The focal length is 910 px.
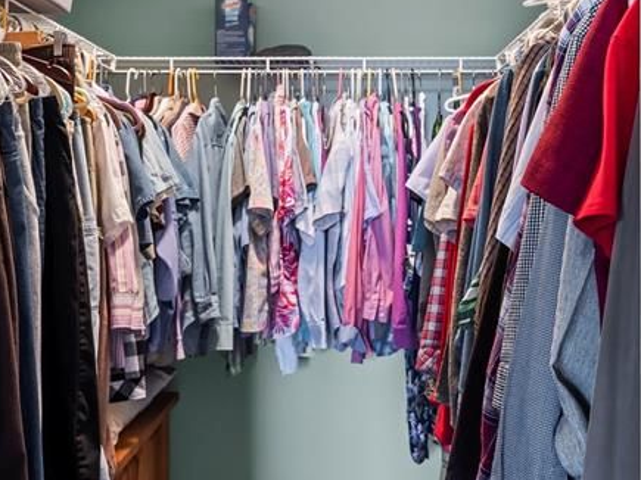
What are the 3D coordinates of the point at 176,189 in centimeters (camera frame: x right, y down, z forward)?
(-39, -14, 245)

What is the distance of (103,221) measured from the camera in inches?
73.0

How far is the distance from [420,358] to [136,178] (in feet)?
2.68

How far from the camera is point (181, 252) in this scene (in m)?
2.56

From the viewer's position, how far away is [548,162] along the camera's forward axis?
3.42 ft

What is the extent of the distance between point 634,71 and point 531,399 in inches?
17.7

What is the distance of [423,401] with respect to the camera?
8.25 ft

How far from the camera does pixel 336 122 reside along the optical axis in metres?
2.74

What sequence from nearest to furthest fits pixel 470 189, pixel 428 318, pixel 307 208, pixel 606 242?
pixel 606 242
pixel 470 189
pixel 428 318
pixel 307 208

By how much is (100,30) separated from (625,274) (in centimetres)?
264

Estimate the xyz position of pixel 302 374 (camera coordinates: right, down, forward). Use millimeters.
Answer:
(-62, 486, 3311)

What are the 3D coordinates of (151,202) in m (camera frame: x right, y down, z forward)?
(-0.41, -0.09, 2.20)

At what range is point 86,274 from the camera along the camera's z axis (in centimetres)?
159

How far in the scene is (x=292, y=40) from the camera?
3.21m

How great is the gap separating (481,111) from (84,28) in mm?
1839

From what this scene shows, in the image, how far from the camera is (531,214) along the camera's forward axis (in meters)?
1.26

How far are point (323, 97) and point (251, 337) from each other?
2.80ft

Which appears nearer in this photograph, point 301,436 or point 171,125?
point 171,125

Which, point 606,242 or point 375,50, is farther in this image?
point 375,50

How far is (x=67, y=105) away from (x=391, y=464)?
2.07 m

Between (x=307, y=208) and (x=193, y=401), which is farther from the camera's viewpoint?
(x=193, y=401)

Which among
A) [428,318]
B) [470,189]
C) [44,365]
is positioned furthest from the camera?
[428,318]

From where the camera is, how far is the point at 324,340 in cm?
277
